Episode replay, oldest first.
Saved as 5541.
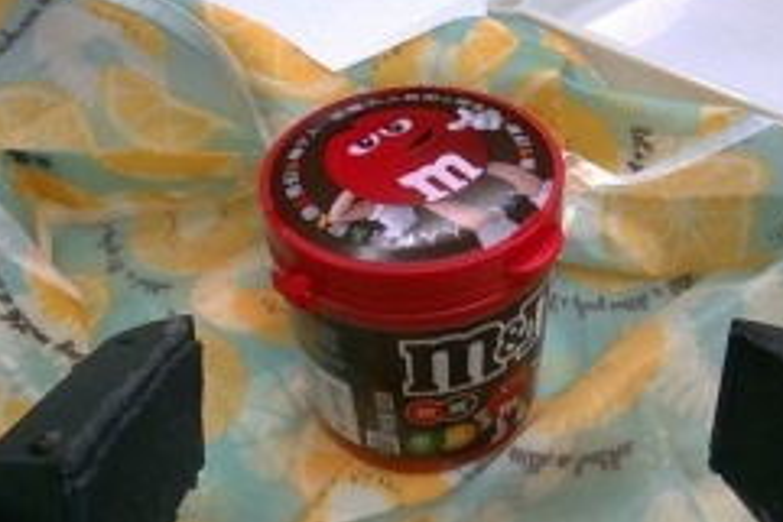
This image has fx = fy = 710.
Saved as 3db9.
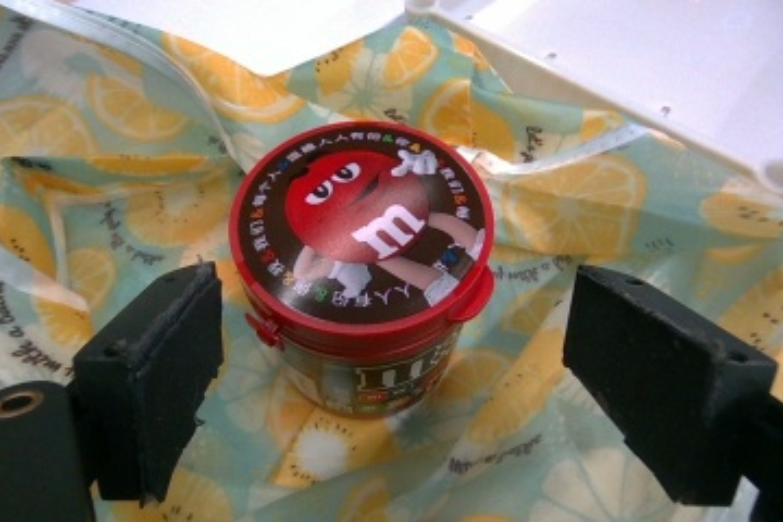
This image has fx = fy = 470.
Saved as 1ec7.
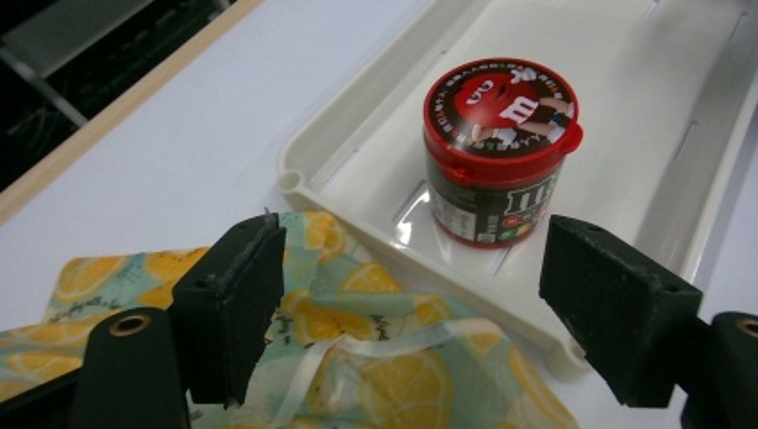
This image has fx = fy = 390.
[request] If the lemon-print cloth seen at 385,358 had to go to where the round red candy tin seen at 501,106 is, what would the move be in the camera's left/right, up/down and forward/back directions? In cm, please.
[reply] 4.8 right, then 10.6 up, then 0.4 back
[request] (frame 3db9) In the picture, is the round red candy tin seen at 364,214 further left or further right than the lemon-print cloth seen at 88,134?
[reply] right
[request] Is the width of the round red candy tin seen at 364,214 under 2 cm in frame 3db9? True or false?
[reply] False
